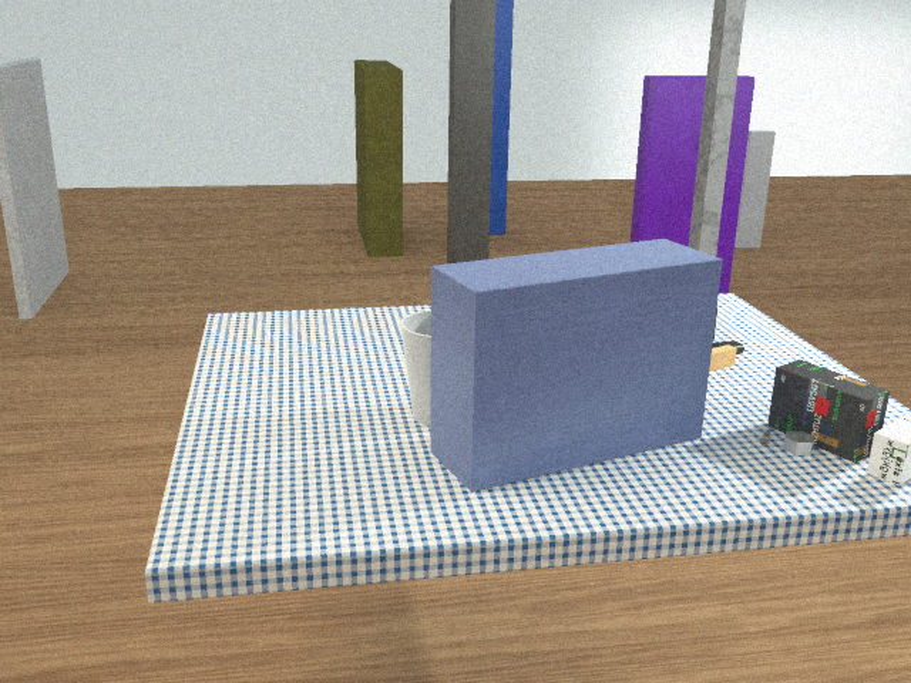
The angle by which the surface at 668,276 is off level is 90 deg.
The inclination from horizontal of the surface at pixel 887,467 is 90 deg.
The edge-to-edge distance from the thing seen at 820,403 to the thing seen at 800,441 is 0.006 m.
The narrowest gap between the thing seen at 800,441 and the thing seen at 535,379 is 0.077 m.
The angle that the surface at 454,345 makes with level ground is 90 deg.
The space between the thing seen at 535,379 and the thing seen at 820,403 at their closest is 0.081 m.
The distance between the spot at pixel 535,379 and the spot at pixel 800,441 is 0.280 m.
